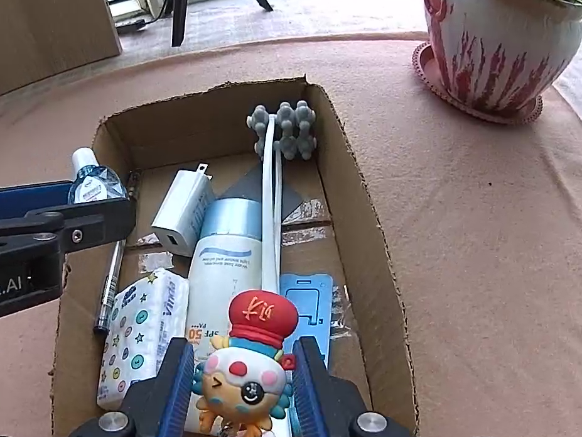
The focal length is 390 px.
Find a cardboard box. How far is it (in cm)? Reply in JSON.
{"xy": [331, 233], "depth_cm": 26.0}
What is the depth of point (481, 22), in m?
0.22
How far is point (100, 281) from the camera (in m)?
0.23
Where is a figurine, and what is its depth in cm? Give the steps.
Location: (244, 387)
Opposite edges: (206, 359), (287, 377)
Apparent size = √((287 - 206)² + (377 - 359)²) = 83 px
Real size ≈ 2.4 cm
Distance from the camera = focal length × real size / apparent size = 390 × 2.4 / 83 = 11.3 cm
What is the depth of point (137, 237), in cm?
27.7
